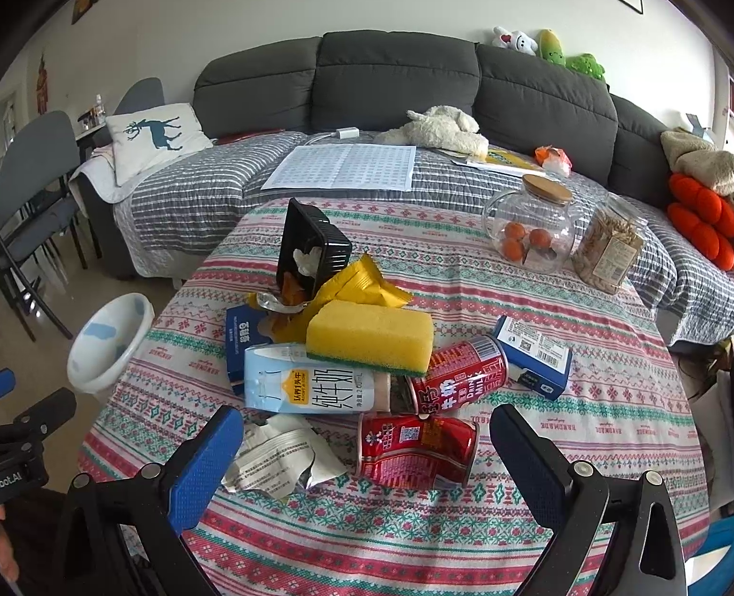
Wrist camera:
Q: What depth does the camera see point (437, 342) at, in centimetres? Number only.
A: 29.7
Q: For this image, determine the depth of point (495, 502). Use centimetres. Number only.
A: 16.5
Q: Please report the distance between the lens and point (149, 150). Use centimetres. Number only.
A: 68.4
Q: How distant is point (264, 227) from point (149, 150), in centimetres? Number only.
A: 68.5
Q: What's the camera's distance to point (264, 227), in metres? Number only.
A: 0.477
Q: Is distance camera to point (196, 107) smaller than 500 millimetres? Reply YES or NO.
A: NO
